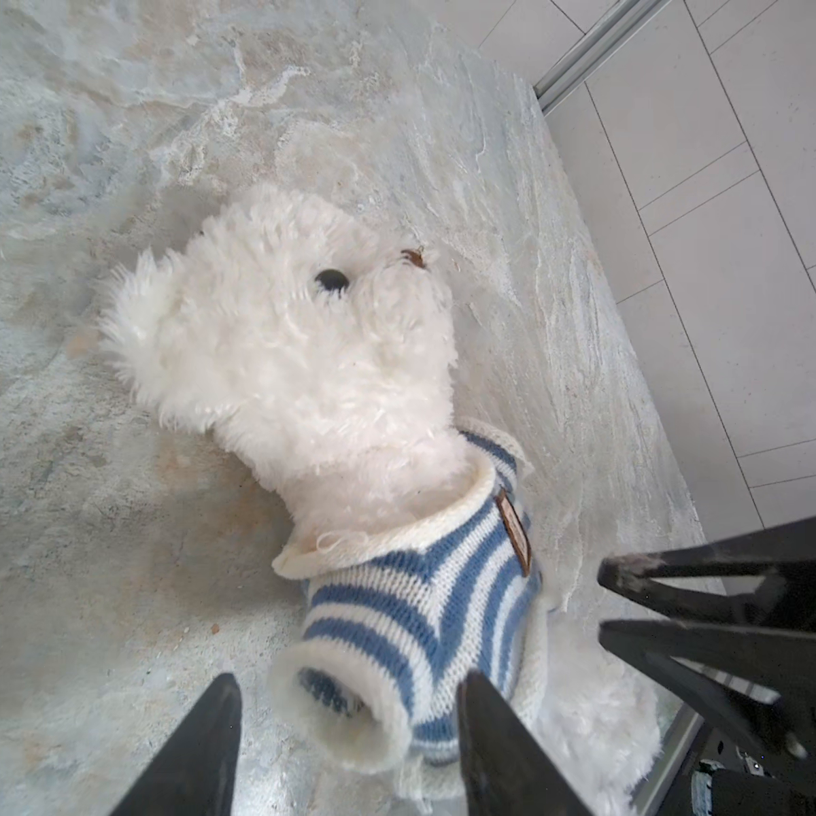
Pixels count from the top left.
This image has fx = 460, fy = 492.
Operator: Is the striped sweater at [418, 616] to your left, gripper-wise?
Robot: no
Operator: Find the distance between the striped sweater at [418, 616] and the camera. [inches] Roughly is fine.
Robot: 5
